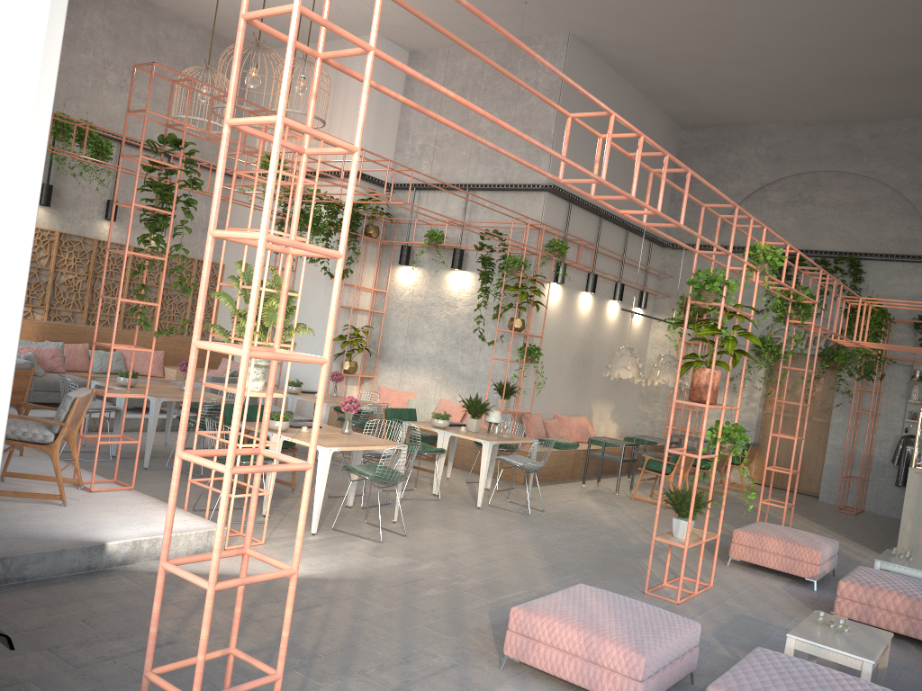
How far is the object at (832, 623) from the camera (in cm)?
540.9
